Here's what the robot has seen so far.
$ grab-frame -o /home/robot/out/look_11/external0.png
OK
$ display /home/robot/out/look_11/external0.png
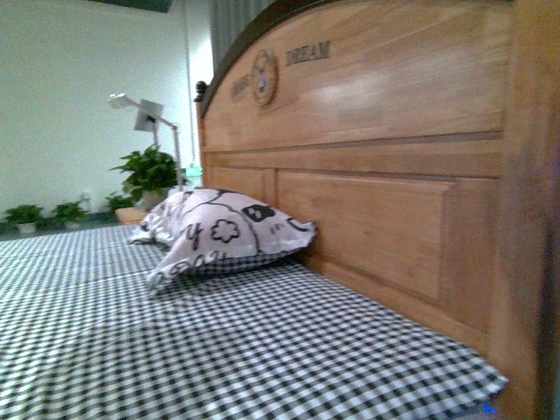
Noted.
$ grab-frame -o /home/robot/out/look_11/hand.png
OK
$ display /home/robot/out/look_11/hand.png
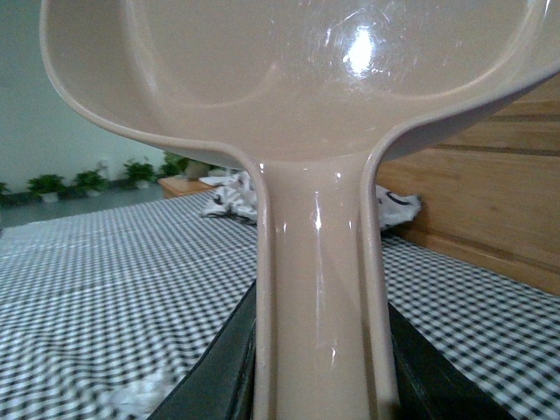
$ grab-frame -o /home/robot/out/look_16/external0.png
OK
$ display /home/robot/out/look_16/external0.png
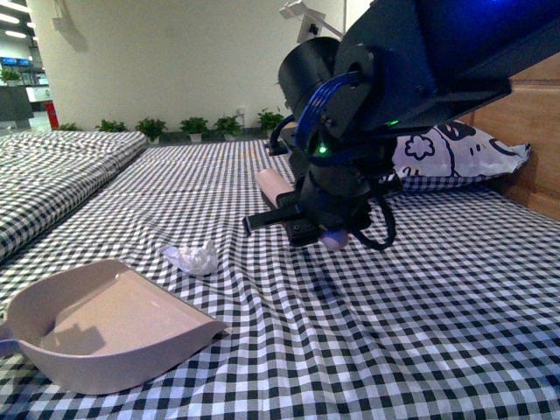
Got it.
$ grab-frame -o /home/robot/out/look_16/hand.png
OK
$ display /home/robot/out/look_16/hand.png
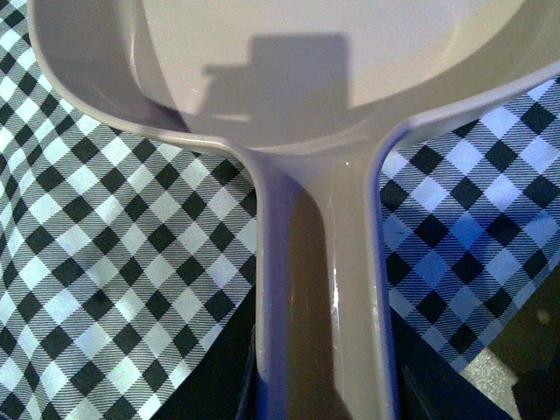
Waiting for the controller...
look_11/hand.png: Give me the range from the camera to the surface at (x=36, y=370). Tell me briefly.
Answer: It's about 49.7 centimetres away.
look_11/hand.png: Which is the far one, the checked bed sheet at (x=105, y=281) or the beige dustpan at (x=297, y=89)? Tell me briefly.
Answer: I'd go with the checked bed sheet.
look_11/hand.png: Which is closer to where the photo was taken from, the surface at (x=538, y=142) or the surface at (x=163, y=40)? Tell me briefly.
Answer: The surface at (x=163, y=40), by the look of it.
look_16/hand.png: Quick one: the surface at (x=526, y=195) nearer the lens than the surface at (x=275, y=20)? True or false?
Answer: True.
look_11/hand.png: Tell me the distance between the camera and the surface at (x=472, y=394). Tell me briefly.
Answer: Close to 6.7 centimetres.
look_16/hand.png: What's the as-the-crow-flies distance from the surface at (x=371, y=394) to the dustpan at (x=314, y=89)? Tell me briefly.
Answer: Straight line: 12.7 centimetres.
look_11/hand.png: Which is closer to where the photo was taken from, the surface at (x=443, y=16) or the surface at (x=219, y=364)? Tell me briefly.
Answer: The surface at (x=219, y=364) is closer to the camera.
